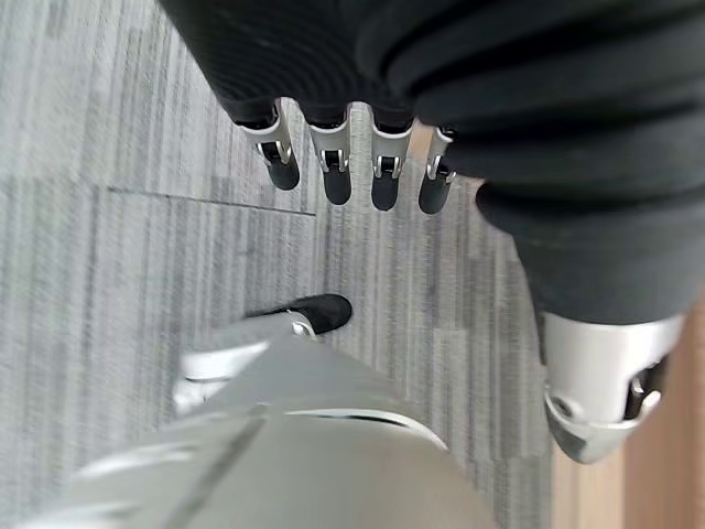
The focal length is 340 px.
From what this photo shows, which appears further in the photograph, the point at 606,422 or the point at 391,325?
the point at 391,325

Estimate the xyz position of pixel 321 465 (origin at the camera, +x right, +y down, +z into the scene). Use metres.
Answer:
(-0.012, 0.057, 0.108)

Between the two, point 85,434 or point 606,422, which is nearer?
point 606,422

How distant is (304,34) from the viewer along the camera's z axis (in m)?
0.061

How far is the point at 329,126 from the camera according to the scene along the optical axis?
13.5 centimetres

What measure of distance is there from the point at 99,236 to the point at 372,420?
0.547m

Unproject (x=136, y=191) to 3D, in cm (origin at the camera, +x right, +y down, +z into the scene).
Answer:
(-33.8, -14.0, 52.5)

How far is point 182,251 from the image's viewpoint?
1.767ft

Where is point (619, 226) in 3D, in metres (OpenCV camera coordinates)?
(0.039, -0.009, 0.052)

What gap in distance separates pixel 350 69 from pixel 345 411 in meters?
0.127

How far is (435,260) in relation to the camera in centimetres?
66.1

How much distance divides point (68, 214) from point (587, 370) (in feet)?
2.114

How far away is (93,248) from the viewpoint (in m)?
0.506

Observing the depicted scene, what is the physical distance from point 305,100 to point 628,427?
108mm

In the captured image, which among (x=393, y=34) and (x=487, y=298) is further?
(x=487, y=298)

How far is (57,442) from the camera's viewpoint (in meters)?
0.482

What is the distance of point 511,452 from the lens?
68.8cm

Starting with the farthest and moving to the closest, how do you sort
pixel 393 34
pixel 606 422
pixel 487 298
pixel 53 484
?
pixel 487 298 > pixel 53 484 > pixel 606 422 > pixel 393 34

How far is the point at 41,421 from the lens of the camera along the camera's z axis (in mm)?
478

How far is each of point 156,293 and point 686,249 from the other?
0.594 meters

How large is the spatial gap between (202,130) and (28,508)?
59.8 centimetres

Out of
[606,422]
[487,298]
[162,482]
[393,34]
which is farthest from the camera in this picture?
[487,298]

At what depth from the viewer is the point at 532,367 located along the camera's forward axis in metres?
0.711
